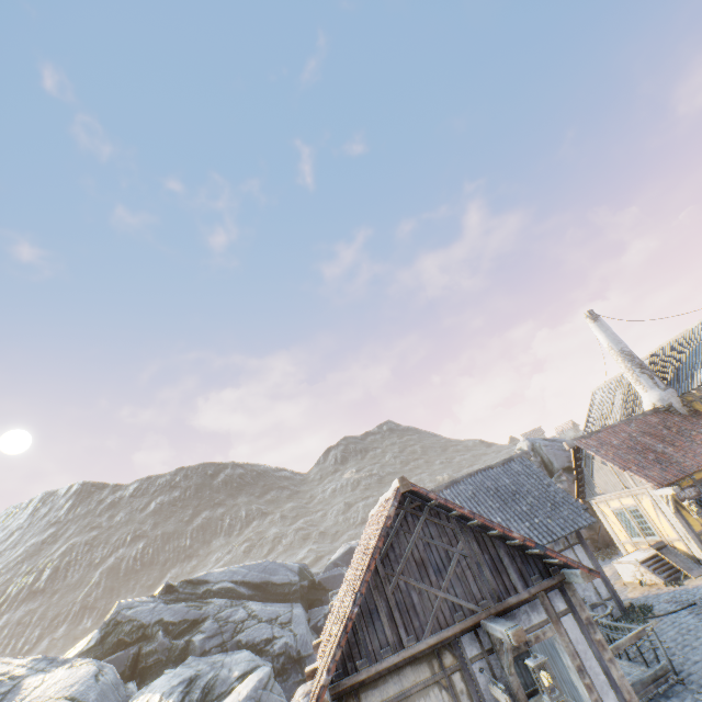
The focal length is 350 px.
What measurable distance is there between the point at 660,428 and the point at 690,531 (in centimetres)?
536

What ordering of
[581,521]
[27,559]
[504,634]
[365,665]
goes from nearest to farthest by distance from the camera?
[504,634] → [365,665] → [581,521] → [27,559]

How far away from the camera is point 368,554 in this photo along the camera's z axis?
800 centimetres

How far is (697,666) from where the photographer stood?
27.6 ft

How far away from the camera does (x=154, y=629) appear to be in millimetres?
19312

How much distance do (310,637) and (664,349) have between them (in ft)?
87.1

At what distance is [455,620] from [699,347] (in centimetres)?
2036

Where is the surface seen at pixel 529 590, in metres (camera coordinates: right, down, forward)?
(3.80, 5.11, 7.48)

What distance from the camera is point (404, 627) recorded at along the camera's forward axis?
712cm

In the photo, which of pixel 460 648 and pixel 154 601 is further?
pixel 154 601

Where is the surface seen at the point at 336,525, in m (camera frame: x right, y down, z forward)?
(-3.05, 35.98, 72.19)

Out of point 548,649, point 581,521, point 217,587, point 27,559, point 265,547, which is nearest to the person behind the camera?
point 548,649

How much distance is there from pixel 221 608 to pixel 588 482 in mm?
21930

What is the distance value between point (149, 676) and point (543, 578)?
21399 millimetres

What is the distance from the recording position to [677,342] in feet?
66.4

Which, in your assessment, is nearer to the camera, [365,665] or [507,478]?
[365,665]

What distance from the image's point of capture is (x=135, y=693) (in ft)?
49.7

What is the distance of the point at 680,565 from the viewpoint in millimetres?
13500

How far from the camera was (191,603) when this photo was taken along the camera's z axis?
21234 mm

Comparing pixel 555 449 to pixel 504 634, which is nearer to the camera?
pixel 504 634

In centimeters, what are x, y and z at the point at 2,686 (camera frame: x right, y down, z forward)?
(-1324, 1274, 1334)

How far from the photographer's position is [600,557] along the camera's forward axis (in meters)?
19.0

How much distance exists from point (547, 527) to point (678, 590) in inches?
192
